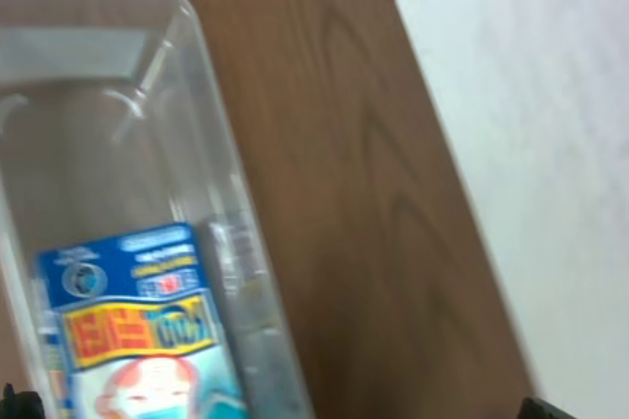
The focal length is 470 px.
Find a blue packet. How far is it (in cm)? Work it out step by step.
Pixel: (147, 387)
Endpoints: (57, 395), (225, 344)
Span in pixels = sqrt((225 - 57)^2 + (395 - 344)^2) = 176 px
Physical span ≈ 10.8 cm
Distance from the camera = focal length * physical span / span in pixels = 470 * 10.8 / 176 = 28.8 cm
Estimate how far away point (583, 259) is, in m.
0.447
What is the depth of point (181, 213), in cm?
35.1
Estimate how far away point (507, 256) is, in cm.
50.8
